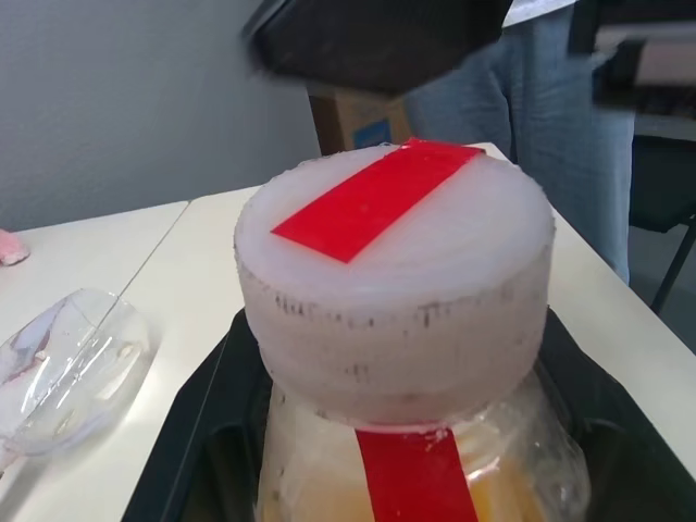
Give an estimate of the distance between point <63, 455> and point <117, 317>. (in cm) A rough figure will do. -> 11
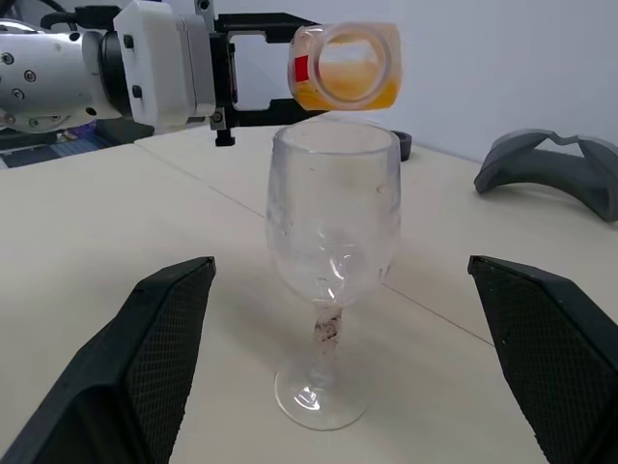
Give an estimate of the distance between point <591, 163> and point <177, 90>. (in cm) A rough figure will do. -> 52
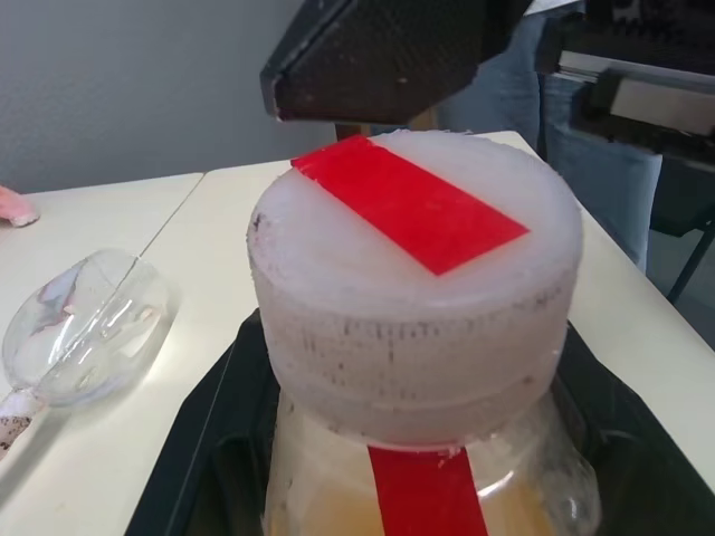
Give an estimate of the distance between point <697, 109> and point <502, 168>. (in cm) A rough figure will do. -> 6
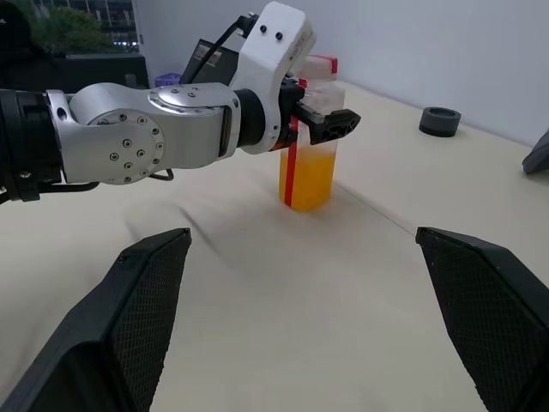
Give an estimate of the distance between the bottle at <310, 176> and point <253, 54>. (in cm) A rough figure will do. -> 15
